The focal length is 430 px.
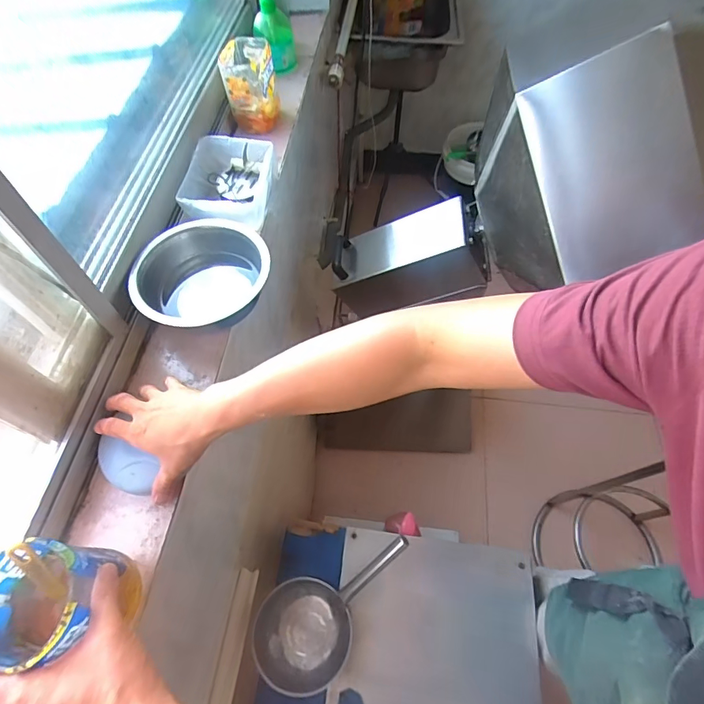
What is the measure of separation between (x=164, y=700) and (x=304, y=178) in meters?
1.031

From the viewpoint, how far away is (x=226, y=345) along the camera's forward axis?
2.056 feet

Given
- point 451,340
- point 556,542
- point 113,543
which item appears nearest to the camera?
point 451,340

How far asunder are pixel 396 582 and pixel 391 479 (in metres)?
0.514

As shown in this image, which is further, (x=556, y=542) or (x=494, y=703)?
(x=556, y=542)

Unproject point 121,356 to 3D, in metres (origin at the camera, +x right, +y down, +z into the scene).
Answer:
(-0.305, 0.006, 0.571)

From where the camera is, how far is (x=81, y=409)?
1.721 feet

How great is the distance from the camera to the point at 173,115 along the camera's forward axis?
0.701m

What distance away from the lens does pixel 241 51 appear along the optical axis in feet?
2.657

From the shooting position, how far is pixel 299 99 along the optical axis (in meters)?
0.923

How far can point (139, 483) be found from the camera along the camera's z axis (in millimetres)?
507

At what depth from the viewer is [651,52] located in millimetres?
503

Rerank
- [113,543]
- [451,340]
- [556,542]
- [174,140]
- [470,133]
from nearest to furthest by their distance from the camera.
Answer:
1. [451,340]
2. [113,543]
3. [174,140]
4. [556,542]
5. [470,133]

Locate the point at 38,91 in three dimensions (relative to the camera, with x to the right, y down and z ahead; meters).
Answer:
(-0.724, -0.602, 0.988)

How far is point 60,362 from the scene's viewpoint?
484mm

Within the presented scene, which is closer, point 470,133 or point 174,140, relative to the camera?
point 174,140

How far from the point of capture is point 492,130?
66.5 cm

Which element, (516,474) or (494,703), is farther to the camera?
(516,474)

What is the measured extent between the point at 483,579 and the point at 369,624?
0.248 m

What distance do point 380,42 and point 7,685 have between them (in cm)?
141.6

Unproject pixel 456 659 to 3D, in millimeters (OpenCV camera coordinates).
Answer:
(204, 603, 857)

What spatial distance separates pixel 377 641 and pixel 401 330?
2.556ft

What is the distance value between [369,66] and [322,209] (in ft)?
1.435
